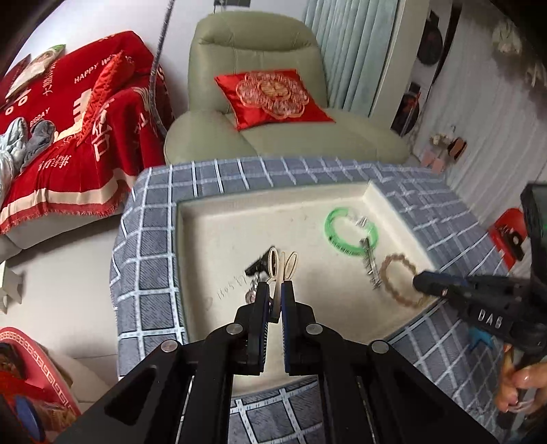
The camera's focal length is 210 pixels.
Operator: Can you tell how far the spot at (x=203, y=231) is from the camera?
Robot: 241 millimeters, roughly.
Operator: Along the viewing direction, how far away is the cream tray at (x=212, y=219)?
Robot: The cream tray at (x=212, y=219) sits about 255 millimeters away.
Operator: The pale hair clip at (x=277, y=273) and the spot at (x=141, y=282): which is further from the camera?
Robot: The spot at (x=141, y=282) sits farther back.
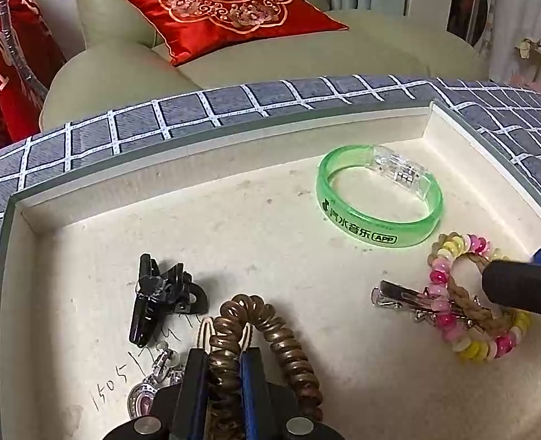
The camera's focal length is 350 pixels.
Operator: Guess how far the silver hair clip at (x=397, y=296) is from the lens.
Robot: 138 millimeters.
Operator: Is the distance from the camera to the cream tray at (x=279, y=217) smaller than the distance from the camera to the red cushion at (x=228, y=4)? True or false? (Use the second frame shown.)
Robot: true
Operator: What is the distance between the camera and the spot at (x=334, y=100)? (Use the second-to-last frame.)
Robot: Looks like 1079 millimeters.
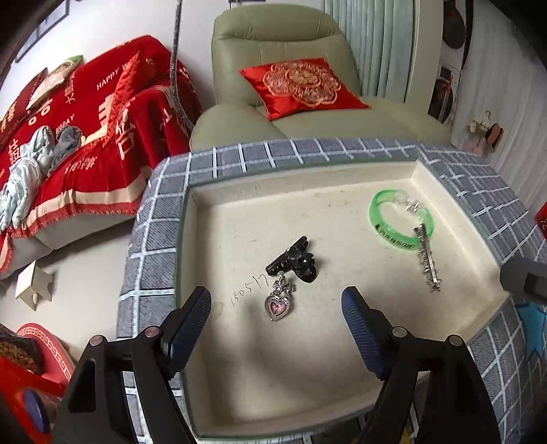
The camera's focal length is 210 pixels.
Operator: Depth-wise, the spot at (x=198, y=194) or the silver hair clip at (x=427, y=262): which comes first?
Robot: The silver hair clip at (x=427, y=262) sits closer.
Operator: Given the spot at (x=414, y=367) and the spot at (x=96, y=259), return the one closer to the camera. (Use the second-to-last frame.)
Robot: The spot at (x=414, y=367) sits closer.
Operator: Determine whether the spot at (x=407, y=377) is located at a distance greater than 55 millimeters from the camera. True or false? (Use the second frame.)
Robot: true
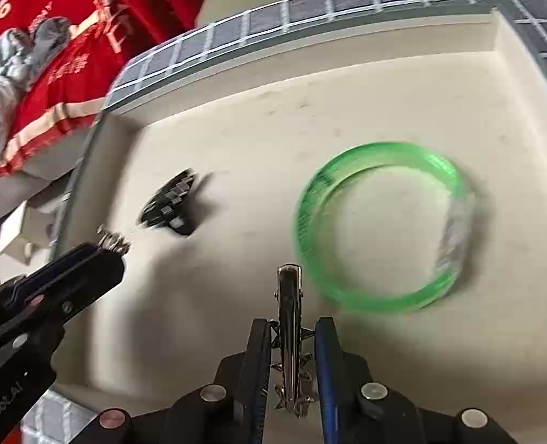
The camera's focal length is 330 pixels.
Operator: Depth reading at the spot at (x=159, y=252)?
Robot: I'd say 184 millimeters.
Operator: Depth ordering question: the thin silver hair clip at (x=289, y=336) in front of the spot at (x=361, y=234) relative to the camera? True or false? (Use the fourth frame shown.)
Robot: true
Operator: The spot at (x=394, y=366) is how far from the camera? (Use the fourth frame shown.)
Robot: Roughly 113 millimeters.
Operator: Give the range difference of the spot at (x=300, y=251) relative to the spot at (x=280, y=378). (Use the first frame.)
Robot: The spot at (x=300, y=251) is 89 millimeters farther back.
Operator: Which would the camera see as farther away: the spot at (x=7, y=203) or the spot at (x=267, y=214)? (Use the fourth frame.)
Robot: Looks like the spot at (x=7, y=203).
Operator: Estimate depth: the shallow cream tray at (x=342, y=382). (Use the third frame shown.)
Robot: Looks like 110 millimeters.
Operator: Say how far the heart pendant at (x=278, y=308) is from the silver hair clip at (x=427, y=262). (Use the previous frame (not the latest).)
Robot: Estimated: 137 millimeters.
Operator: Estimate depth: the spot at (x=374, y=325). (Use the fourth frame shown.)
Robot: Close to 122 millimeters.
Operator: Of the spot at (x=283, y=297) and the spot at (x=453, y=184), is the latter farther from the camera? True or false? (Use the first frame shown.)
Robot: true
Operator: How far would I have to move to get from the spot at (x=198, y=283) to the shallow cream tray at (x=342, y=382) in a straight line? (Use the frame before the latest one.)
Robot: I get 132 millimeters.
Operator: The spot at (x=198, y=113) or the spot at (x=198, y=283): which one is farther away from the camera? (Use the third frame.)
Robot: The spot at (x=198, y=113) sits farther back.
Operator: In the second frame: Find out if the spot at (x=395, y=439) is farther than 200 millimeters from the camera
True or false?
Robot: false
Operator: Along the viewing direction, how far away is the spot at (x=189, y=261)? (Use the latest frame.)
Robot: 172 millimeters from the camera.
